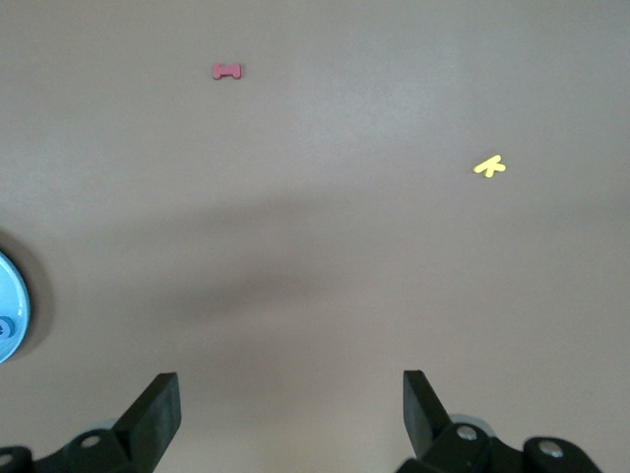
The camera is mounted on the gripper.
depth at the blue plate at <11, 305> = 0.491 m.
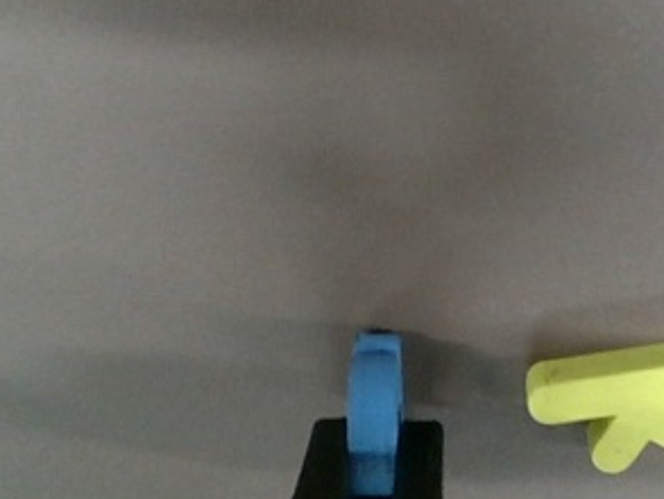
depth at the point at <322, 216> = 0.154 m.
